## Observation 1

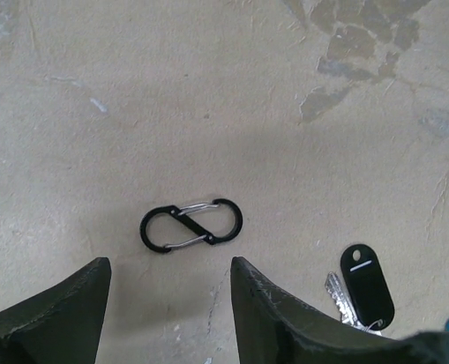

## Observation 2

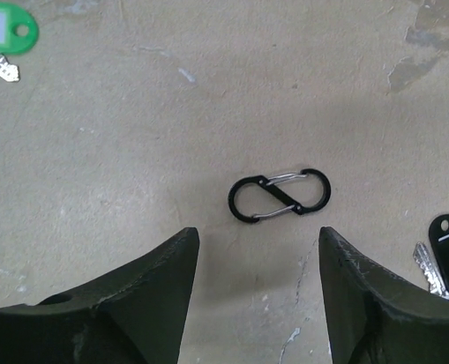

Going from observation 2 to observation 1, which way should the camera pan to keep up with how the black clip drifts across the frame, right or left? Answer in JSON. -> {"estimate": "left"}
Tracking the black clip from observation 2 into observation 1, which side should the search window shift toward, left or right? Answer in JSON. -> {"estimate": "left"}
